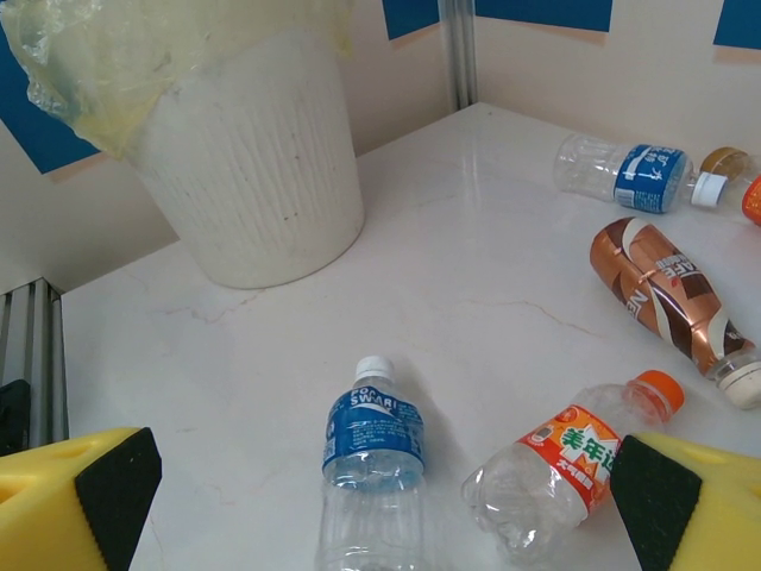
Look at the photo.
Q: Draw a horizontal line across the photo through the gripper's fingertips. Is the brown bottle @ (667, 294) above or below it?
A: Above
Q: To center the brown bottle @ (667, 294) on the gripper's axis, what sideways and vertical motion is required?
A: Right 21.0 cm; down 8.7 cm
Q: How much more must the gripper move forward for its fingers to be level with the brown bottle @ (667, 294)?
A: Approx. 23.6 cm
